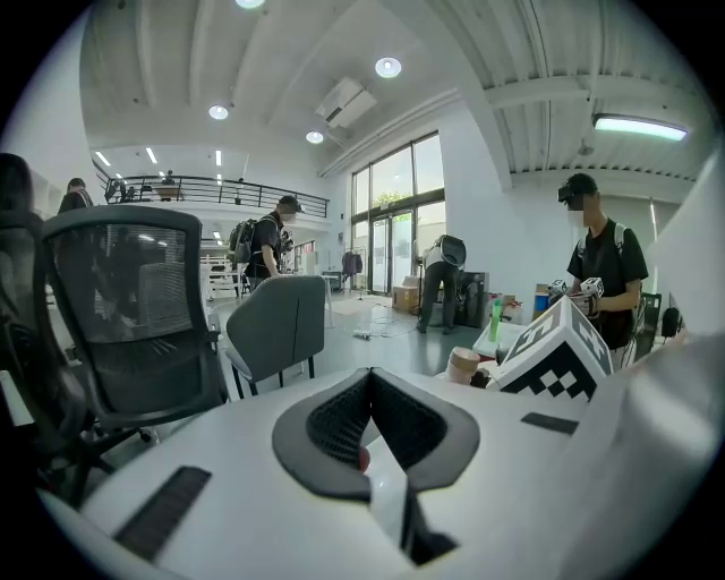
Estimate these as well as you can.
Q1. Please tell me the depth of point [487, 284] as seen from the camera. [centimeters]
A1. 240.5 cm

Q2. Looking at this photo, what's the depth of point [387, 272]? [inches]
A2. 186.8 in

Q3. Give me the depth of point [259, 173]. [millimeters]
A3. 3950 mm

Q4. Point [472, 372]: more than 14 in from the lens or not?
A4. No

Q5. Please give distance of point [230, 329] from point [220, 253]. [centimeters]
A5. 547.9 cm

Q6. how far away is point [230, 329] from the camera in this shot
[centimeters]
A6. 48.7 cm

